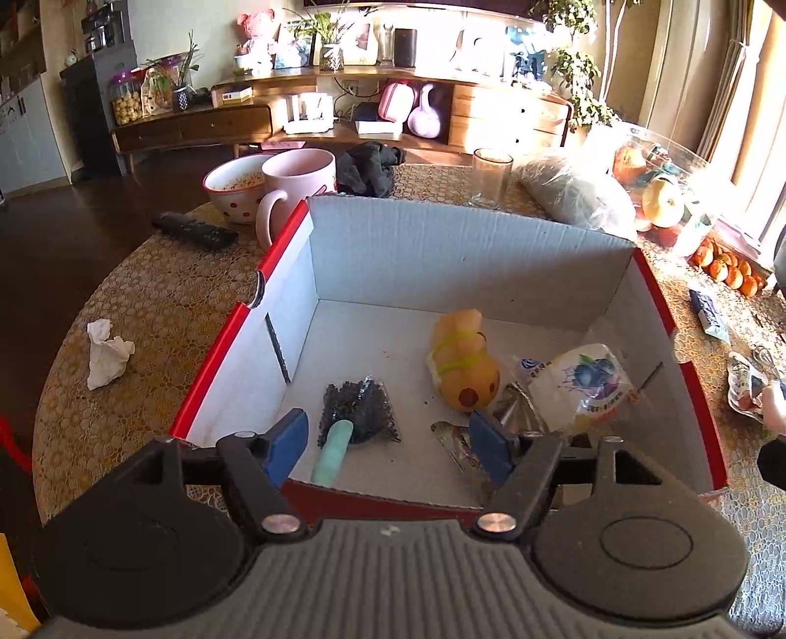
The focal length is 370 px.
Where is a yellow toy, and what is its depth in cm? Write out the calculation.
Pixel: (465, 373)
Edges: (430, 372), (488, 354)
Size in pixels = √((488 − 430)² + (372 − 354)²) = 61 px
True size ≈ 4.3 cm
Distance from the camera = focal length × true size / size in pixels = 370 × 4.3 / 61 = 26.1 cm
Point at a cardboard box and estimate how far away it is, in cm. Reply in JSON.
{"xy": [358, 278], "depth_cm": 32.1}
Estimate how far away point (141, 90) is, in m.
1.426
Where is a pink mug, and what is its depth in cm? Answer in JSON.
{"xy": [295, 165], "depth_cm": 38.5}
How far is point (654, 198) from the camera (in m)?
0.393
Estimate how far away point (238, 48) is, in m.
1.419
